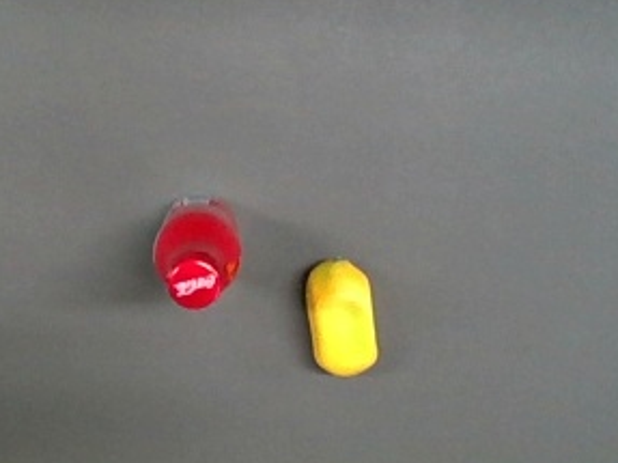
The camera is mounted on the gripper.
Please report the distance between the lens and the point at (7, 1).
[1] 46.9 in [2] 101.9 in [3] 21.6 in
[3]
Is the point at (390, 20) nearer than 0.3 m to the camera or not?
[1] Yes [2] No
[2]
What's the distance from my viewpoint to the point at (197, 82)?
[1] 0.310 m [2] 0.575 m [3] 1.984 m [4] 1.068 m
[2]
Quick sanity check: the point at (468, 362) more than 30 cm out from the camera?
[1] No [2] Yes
[2]
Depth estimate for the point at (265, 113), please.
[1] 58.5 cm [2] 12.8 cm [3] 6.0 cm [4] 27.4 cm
[1]
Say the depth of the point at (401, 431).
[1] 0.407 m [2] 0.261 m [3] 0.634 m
[3]
